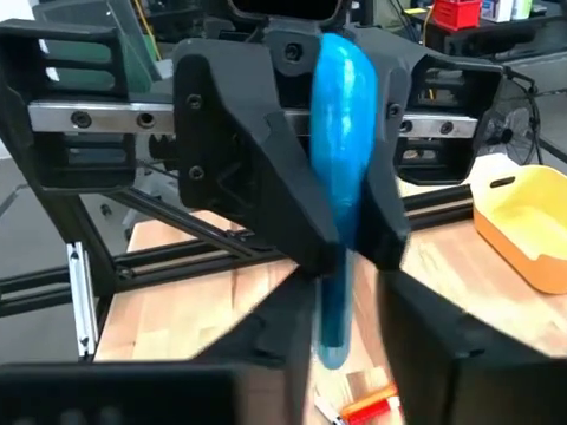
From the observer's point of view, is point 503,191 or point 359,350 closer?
point 359,350

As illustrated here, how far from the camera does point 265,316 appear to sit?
74 millimetres

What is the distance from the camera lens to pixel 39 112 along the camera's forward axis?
0.133 metres

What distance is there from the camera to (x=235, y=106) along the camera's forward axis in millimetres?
116

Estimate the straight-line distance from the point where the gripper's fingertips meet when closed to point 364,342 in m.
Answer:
0.402

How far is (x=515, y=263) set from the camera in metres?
0.513

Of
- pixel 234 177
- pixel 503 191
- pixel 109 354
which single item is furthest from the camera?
pixel 503 191

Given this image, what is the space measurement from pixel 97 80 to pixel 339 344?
0.126 m

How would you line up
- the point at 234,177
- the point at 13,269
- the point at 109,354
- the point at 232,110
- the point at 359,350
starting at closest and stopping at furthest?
the point at 232,110
the point at 234,177
the point at 359,350
the point at 109,354
the point at 13,269

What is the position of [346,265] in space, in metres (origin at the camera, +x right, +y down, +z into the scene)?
(0.017, 0.014, 0.099)

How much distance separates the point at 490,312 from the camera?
0.477 metres

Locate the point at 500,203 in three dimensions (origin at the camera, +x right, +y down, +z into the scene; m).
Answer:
(0.361, -0.015, 0.610)

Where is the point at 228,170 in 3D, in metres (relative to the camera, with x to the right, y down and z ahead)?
(-0.019, -0.015, 0.140)

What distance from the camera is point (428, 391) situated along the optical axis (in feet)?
0.222

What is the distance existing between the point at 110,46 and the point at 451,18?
7.646ft

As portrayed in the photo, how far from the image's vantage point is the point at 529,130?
6.859 ft

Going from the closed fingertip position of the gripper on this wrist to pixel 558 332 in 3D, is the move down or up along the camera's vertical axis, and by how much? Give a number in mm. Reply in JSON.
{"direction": "down", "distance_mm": 127}

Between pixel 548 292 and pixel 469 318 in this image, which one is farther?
pixel 548 292

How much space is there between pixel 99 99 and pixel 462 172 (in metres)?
0.161

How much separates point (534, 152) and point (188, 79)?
2530 mm

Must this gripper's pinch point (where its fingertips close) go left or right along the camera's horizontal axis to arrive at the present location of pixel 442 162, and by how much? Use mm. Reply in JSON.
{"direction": "right", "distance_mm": 62}

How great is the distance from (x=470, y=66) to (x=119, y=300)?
0.597m

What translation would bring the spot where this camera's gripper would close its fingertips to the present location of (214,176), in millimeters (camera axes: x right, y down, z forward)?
(-43, -32, 32)

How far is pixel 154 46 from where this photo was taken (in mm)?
2509

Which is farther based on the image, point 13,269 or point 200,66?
point 13,269

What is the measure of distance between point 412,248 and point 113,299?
0.477 metres

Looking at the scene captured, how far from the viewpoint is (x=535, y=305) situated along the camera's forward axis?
473mm
